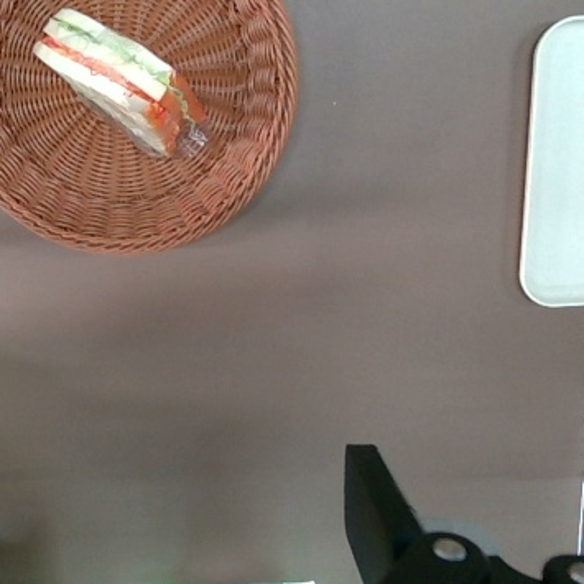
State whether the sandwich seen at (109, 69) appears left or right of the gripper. Left
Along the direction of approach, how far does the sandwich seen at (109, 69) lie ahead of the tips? 33.6 cm
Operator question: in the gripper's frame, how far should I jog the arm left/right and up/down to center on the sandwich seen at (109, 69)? Left by 5.4 cm and up by 11.3 cm
